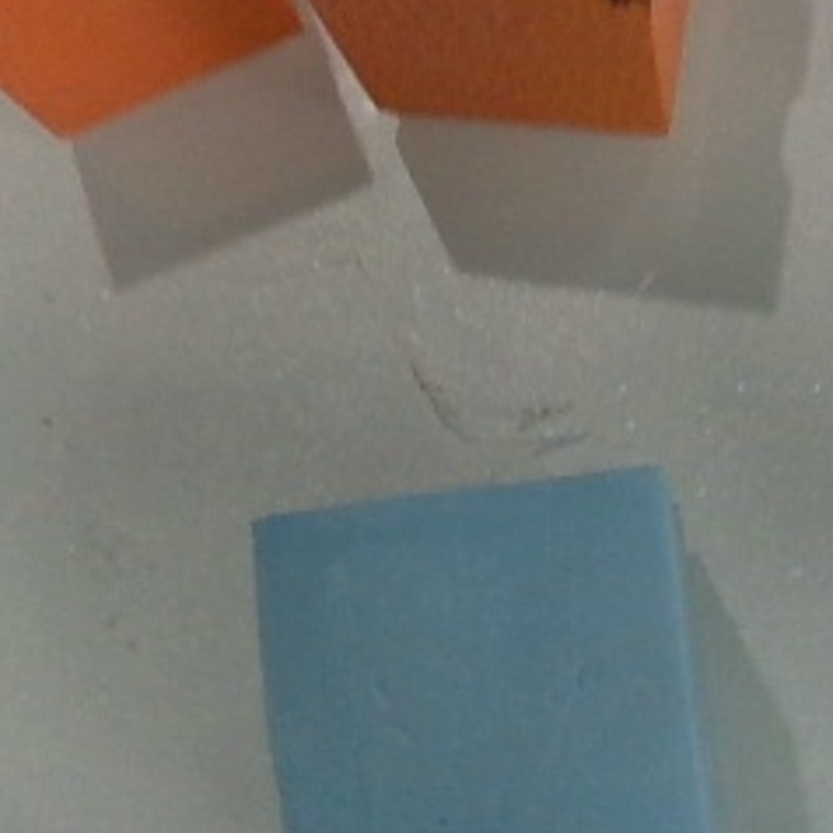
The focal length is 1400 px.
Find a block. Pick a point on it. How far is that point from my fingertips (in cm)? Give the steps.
Where the fingertips would meet: at (402, 575), depth ≈ 10.0 cm
Block: at (474, 649), depth ≈ 18.8 cm
Forward = object depth - fingertip depth = 18.8 - 10.0 = 8.8 cm
Right of the fingertips ≈ 1.6 cm
Down from the fingertips ≈ 3.0 cm
Total distance = sqrt(forward^2 + right^2 + down^2) = sqrt(8.8^2 + 1.6^2 + 3.0^2) = 9.4 cm
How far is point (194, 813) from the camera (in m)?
0.259
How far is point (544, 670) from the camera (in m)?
0.184
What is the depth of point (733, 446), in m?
0.251
